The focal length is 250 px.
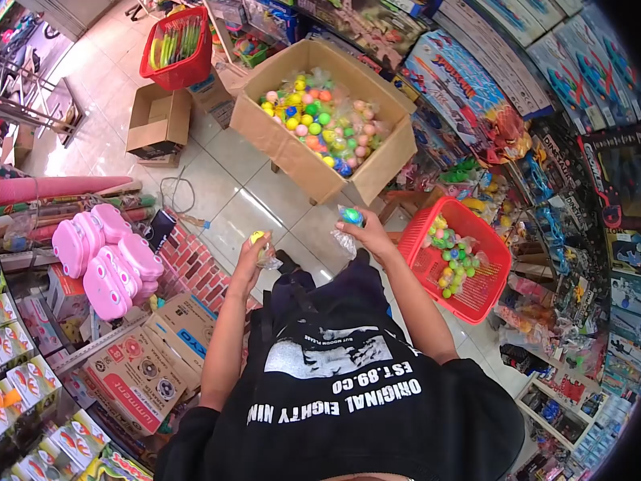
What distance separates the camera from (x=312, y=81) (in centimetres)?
72.4

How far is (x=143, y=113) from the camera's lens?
1104 millimetres

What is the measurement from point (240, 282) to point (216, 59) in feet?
5.547

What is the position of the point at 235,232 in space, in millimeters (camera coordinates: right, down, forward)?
(-527, -49, 1466)

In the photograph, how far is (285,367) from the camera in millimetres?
293

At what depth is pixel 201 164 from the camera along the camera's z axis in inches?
55.72

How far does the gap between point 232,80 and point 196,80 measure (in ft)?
2.590

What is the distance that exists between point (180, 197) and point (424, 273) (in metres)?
1.448

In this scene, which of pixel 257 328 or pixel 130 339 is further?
pixel 130 339

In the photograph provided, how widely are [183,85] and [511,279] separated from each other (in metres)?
2.142

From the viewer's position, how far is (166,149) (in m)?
1.153

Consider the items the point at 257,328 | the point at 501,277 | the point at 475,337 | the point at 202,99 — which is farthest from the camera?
the point at 475,337

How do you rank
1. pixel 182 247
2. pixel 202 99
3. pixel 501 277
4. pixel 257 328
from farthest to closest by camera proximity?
pixel 182 247
pixel 202 99
pixel 501 277
pixel 257 328

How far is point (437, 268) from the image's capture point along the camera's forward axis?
0.870 meters

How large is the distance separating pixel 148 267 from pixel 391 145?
0.982 metres

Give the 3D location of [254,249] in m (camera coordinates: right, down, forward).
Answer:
(-0.147, 0.021, 0.540)

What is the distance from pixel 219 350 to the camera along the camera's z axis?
0.443m

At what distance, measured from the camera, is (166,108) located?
128.7 cm

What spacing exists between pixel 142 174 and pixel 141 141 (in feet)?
1.430

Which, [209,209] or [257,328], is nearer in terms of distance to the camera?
[257,328]

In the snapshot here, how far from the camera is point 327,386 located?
0.892ft

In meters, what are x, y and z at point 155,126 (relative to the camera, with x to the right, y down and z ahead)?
(-0.879, -0.628, 1.013)

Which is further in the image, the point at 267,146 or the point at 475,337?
the point at 475,337
